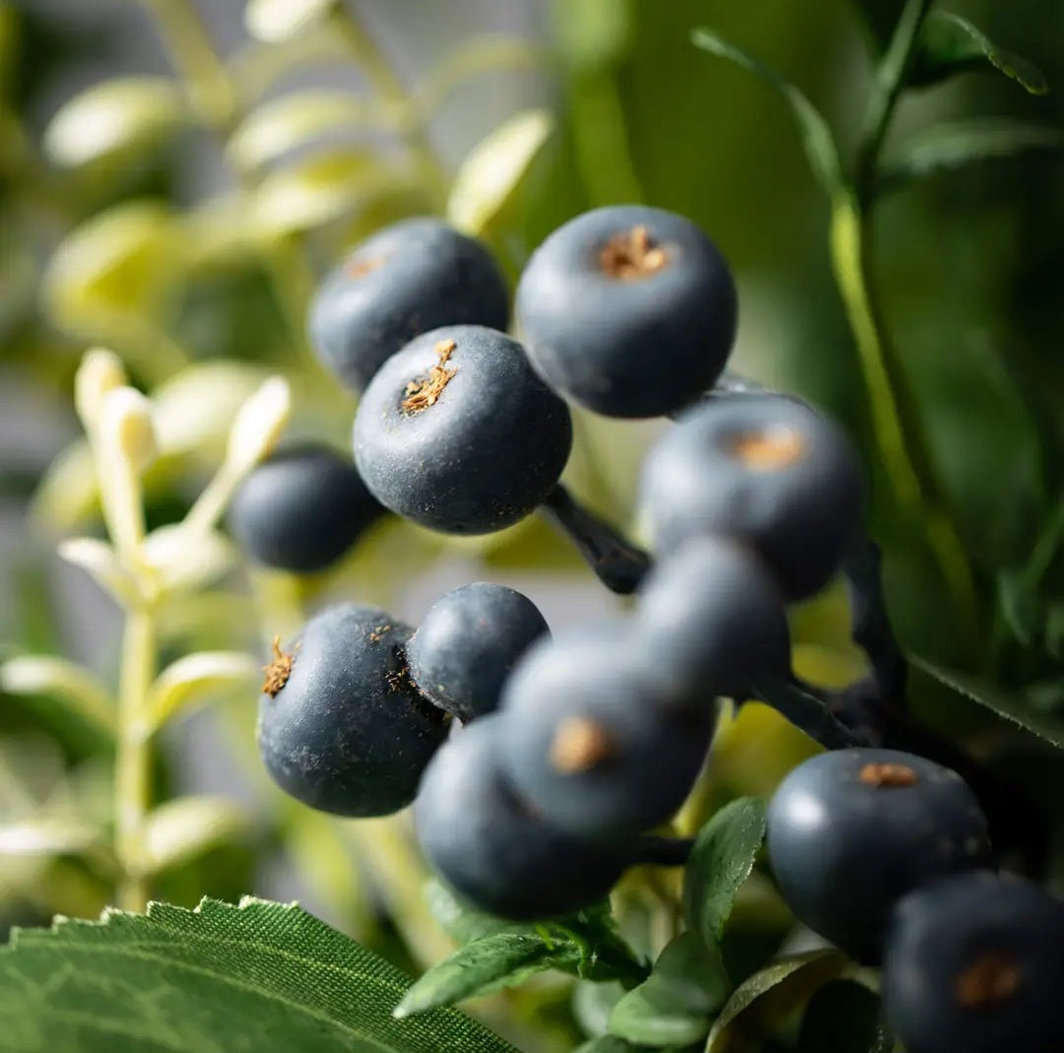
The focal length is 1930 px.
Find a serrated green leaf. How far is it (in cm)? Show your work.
Pixel: (796, 105)
Opposite edges: (706, 29), (842, 182)
Span in pixels = √((842 − 706)² + (182 − 29)²) = 205 px
Physical span ≈ 1.4 cm
Distance = focal length × physical span ÷ span in pixels = 1930 × 1.4 ÷ 205 = 13.2 cm
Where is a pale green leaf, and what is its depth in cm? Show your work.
Pixel: (114, 119)
Opposite edges: (43, 144), (183, 95)
Span in pixels = √((183 − 43)² + (144 − 95)²) = 148 px
Physical span ≈ 1.4 cm
Distance = focal length × physical span ÷ span in pixels = 1930 × 1.4 ÷ 148 = 18.3 cm
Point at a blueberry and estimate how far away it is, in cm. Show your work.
Pixel: (759, 487)
Opposite edges: (650, 452), (859, 518)
Span in pixels = √((859 − 650)² + (518 − 452)²) = 219 px
Physical span ≈ 1.1 cm
Distance = focal length × physical span ÷ span in pixels = 1930 × 1.1 ÷ 219 = 9.7 cm
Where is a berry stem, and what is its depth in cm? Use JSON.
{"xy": [598, 543], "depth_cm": 12.0}
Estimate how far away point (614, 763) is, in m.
0.10
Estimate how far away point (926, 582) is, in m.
0.17
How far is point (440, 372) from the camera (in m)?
0.11
